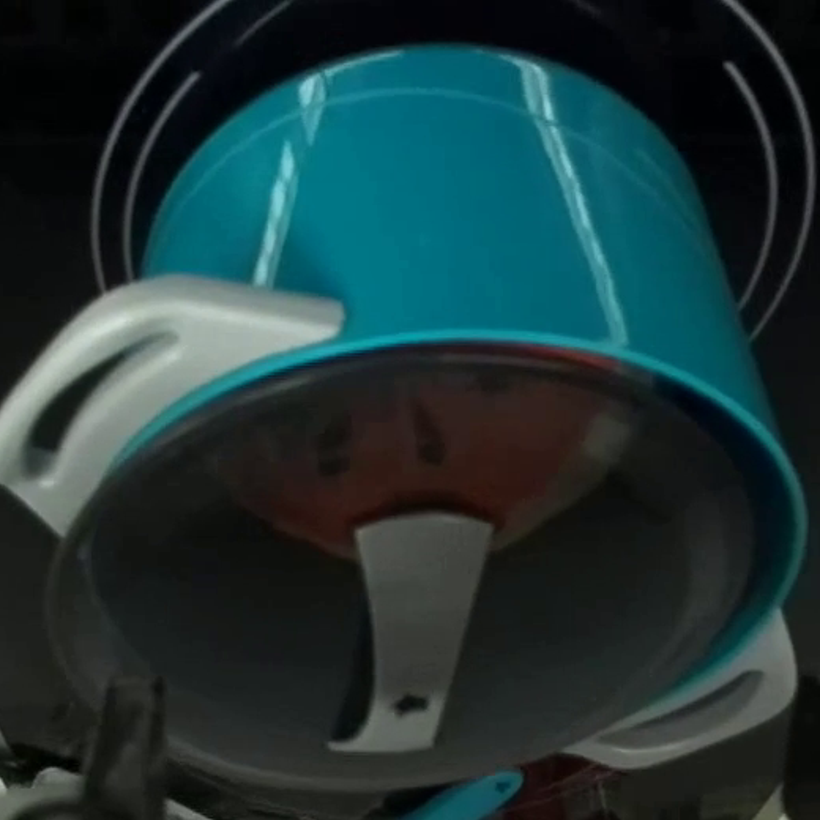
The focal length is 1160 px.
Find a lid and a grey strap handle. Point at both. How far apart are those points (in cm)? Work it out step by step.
Lid: at (413, 555), depth ≈ 17.0 cm
Grey strap handle: at (183, 327), depth ≈ 14.8 cm
Gap across the image ≈ 4.4 cm
Depth gap = 17.0 − 14.8 = 2.2 cm
Total distance = √(gap across the image² + depth gap²) = √(4.4² + 2.2²) = 4.9 cm
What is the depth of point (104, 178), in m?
0.23
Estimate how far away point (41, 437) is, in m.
0.17
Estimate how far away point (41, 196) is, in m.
0.23
